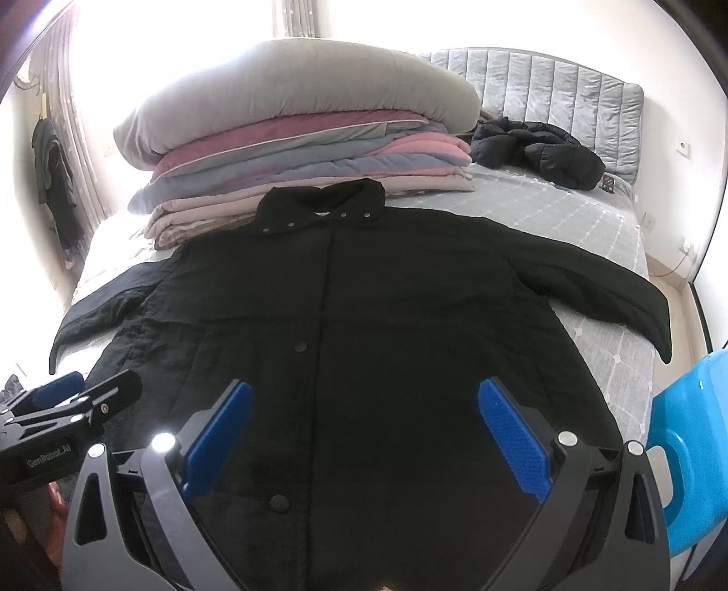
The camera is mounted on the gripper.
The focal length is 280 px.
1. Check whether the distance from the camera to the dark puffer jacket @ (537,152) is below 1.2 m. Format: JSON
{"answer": true}
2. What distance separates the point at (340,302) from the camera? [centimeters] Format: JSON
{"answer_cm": 35.3}
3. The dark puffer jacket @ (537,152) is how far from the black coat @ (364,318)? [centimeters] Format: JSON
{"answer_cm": 100.5}
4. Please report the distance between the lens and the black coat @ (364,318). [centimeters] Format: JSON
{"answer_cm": 32.8}
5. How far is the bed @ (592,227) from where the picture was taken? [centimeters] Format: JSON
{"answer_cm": 53.6}
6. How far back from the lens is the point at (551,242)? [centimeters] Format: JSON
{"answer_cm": 41.0}
